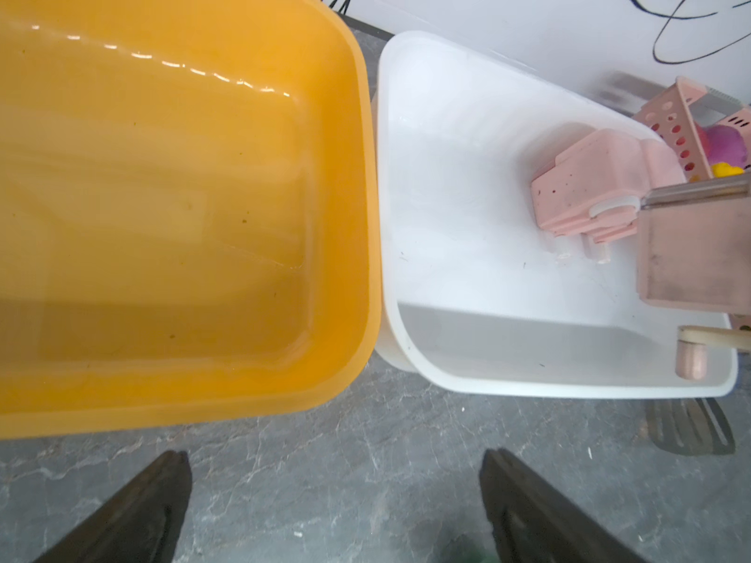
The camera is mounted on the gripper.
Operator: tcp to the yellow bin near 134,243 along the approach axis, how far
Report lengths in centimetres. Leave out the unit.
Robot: 13.0
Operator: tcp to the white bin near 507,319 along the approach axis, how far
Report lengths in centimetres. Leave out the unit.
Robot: 18.4
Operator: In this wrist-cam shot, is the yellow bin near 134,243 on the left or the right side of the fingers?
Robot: left
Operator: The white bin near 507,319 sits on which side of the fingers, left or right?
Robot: right
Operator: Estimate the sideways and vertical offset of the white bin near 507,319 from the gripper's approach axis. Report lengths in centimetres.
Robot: 16.2 right, 7.1 down
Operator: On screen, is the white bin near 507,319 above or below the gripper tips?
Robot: above
